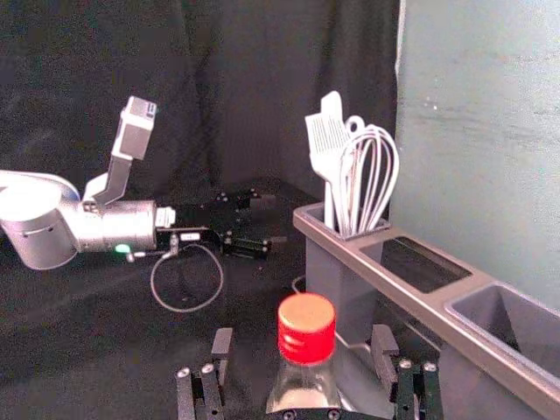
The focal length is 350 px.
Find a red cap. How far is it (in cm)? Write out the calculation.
Location: (306, 314)
Edge pixels: (306, 293), (306, 363)
Size in pixels = 363 - 293 = 70 px
Actual size ≈ 3.5 cm
Depth = focal length × actual size / size in pixels = 350 × 3.5 / 70 = 17.5 cm
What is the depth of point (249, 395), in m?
0.32
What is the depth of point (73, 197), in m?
0.39
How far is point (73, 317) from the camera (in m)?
0.42
